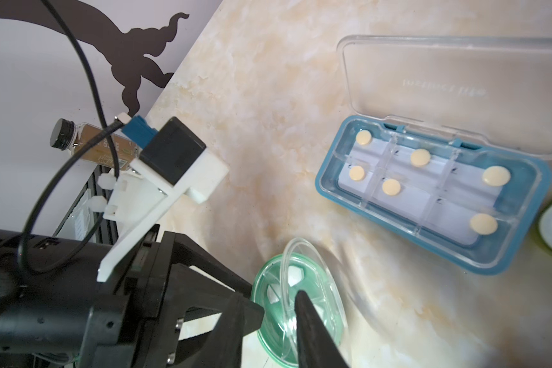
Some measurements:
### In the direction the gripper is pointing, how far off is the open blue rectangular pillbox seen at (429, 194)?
About 6.3 centimetres.

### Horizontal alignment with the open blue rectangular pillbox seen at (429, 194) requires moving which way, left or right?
Right.

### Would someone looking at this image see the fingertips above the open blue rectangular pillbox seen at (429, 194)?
No.

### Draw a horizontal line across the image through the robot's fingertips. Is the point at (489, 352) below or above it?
Below.

